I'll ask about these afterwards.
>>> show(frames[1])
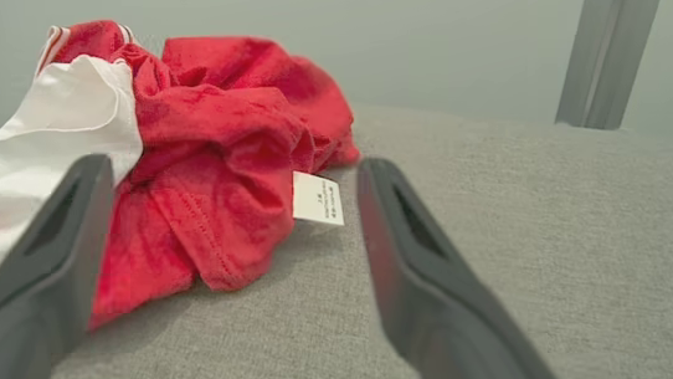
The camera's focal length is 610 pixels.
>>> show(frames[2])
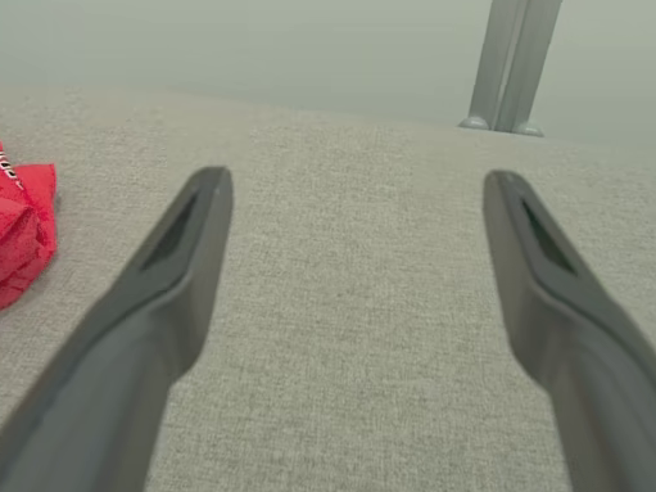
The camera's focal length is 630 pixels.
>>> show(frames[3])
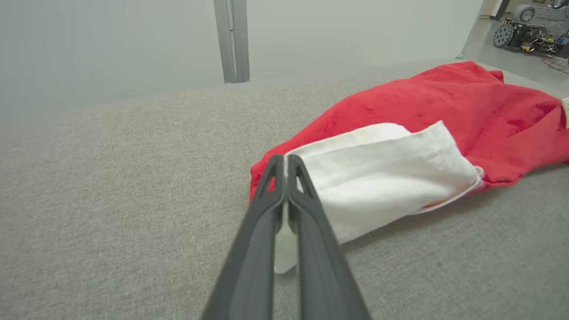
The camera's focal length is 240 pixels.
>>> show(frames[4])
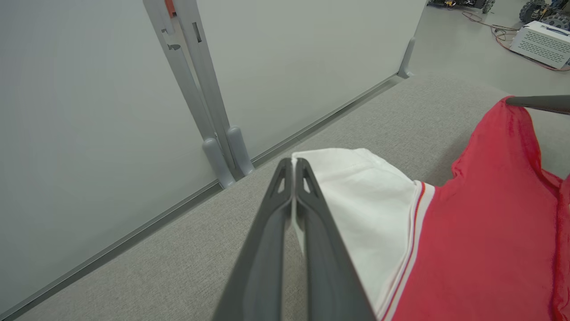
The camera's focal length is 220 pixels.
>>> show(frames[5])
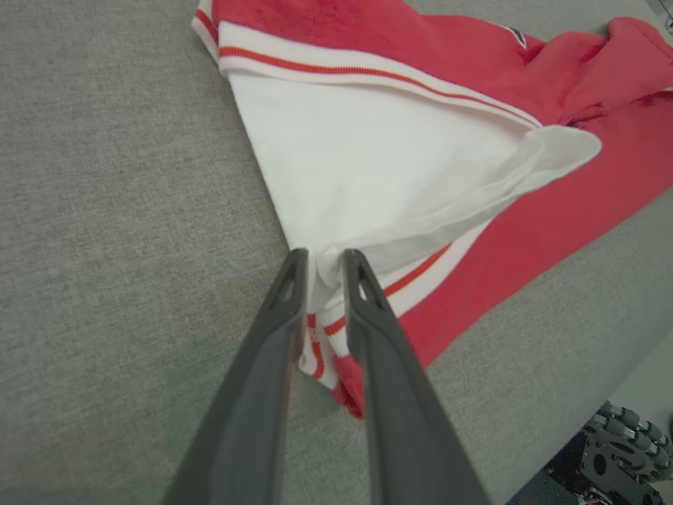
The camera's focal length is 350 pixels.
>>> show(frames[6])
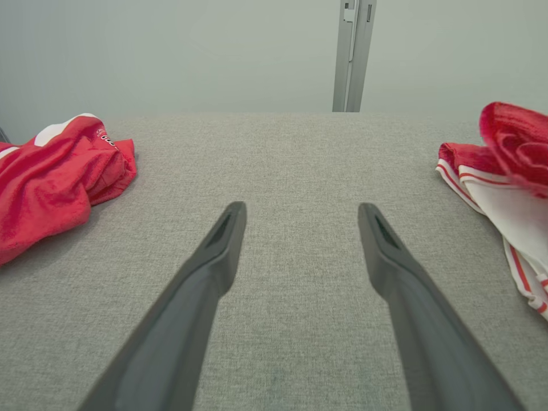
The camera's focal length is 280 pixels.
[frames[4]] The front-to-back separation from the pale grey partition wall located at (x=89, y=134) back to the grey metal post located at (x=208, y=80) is 3in.
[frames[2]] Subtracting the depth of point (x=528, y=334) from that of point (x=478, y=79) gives 27in.
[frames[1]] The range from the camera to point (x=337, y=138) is 16in.
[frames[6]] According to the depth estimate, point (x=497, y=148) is 9in from the camera.
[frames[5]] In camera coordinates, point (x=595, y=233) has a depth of 9in.
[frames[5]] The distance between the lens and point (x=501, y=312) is 7in.
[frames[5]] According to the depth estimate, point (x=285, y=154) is 6in from the camera.
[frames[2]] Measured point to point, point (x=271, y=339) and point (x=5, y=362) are 4in apart.
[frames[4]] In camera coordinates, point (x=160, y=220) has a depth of 24in.
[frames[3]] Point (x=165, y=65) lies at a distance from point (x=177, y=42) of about 3in.
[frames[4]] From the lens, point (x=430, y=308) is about 8in away.
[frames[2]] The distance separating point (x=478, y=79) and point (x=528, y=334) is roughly 29in.
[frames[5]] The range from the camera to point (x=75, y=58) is 5in.
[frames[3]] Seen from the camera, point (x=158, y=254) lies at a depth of 6in.
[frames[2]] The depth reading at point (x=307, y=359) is 11in.
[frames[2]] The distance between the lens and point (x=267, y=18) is 29in.
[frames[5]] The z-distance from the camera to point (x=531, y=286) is 8in.
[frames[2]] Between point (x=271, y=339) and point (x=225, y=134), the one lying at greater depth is point (x=225, y=134).
